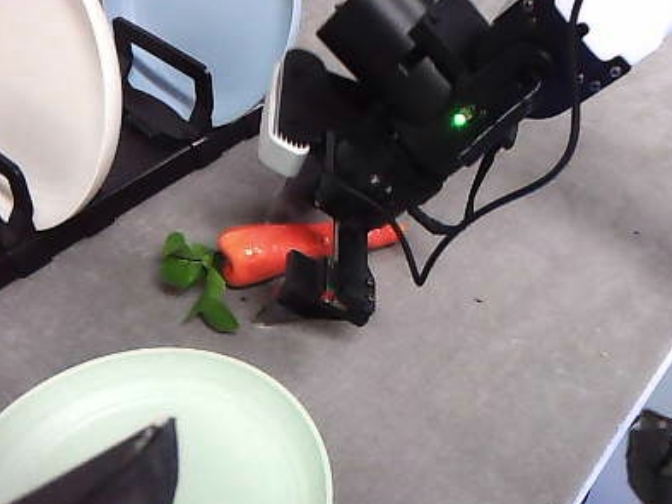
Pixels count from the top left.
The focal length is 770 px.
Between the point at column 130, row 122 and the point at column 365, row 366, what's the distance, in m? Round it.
0.30 meters

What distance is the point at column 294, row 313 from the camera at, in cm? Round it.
54 centimeters

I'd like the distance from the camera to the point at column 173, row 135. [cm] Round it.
64 centimeters

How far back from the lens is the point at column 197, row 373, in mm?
479 millimeters

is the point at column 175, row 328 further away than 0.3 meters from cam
Yes

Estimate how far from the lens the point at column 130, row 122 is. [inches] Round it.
26 inches

